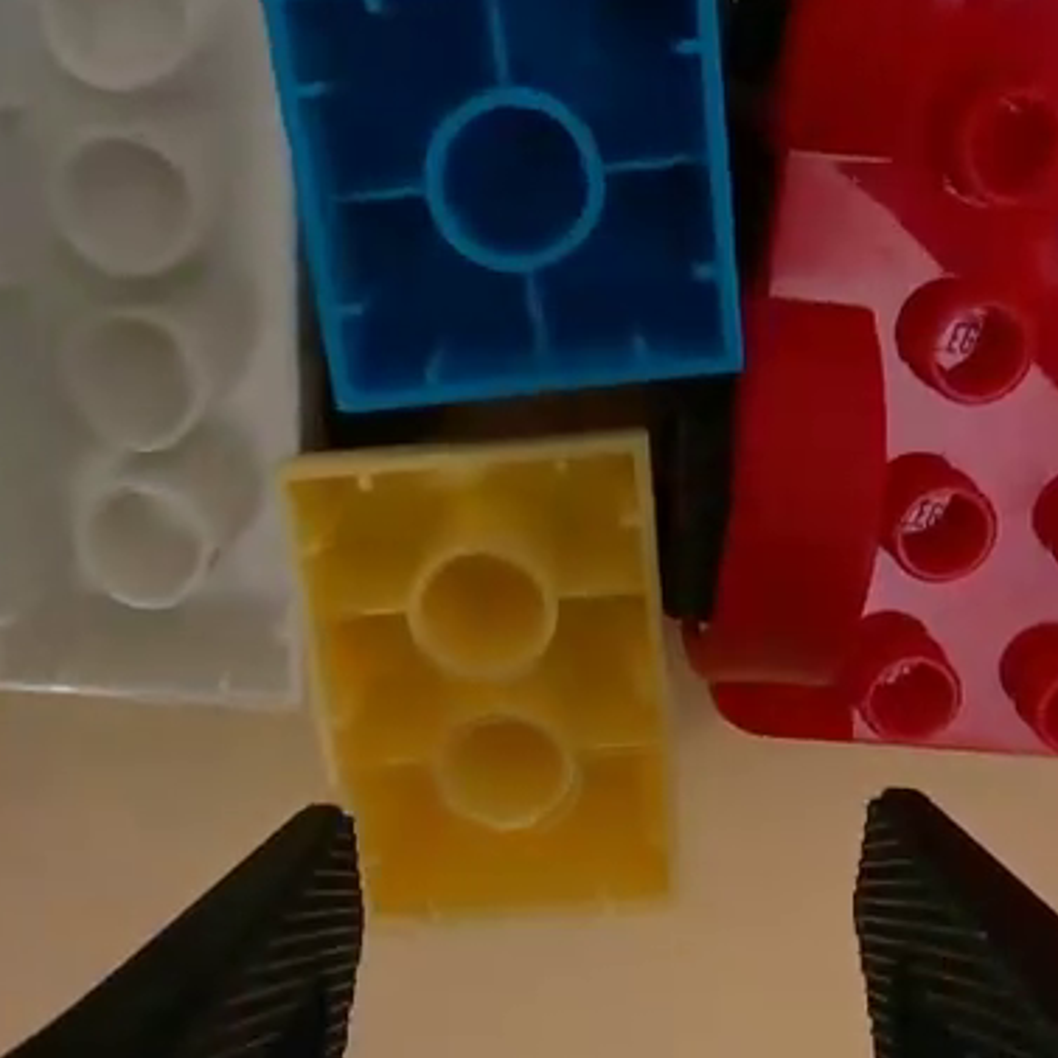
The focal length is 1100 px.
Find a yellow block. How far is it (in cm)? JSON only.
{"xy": [506, 683], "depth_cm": 9.9}
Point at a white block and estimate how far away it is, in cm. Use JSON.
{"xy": [51, 618], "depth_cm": 11.1}
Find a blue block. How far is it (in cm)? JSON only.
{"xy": [655, 326], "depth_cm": 8.9}
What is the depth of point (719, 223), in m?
0.09
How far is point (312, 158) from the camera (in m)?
0.09
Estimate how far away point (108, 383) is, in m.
0.10
